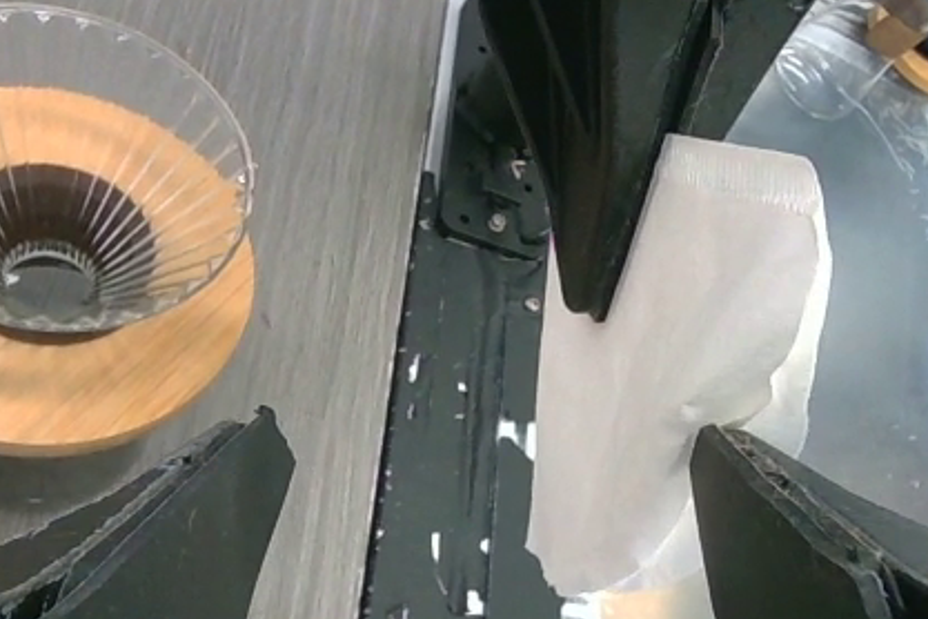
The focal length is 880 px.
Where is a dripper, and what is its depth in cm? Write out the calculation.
Pixel: (41, 154)
Opposite edges: (27, 5), (27, 455)
Span in the image = 455 - 5 = 450 px
True span ~ 12.0 cm
Depth = focal length * true span / span in the image = 880 * 12.0 / 450 = 23.5 cm
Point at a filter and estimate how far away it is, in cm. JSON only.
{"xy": [682, 355], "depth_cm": 15.6}
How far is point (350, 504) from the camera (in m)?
0.42
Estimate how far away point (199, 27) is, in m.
0.49
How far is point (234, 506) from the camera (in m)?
0.13
